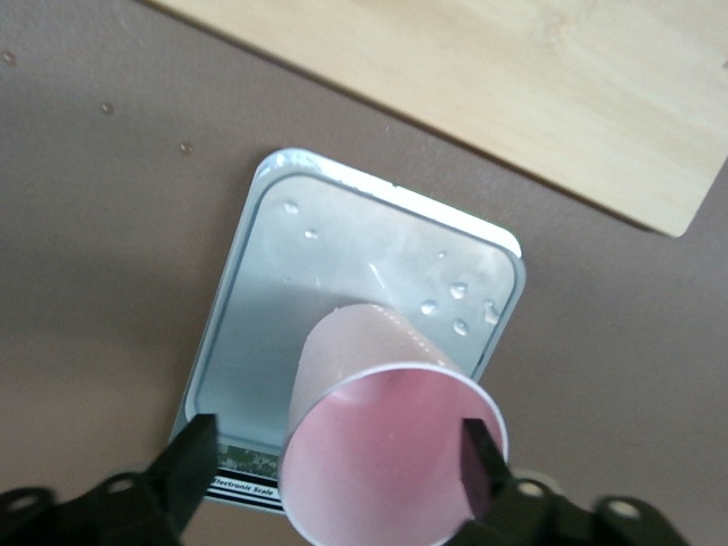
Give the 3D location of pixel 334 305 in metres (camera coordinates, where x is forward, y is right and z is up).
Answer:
(0.208, -0.015, -0.013)

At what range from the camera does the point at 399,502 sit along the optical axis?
0.173 m

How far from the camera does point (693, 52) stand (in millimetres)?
232

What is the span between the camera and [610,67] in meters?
0.229

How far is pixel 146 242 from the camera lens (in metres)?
0.227

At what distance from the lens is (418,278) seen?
210 millimetres

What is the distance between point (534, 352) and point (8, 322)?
30.0 centimetres

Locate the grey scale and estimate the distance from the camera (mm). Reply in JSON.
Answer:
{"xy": [330, 274], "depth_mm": 203}

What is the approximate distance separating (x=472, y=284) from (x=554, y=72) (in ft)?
0.392

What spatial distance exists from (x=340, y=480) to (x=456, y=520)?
0.048 meters

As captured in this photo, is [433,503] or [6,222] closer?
[433,503]

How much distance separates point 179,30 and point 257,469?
22.9 centimetres

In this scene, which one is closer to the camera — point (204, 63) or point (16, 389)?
point (204, 63)

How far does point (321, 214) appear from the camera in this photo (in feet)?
0.641

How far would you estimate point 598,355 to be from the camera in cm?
28.9

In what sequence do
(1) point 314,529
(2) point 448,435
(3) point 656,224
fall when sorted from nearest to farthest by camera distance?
1. (1) point 314,529
2. (2) point 448,435
3. (3) point 656,224

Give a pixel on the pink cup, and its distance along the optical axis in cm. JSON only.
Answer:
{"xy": [387, 456], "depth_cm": 19.3}

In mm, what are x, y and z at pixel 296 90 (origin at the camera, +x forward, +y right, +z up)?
(217, -35, 93)

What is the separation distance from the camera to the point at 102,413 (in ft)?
0.821
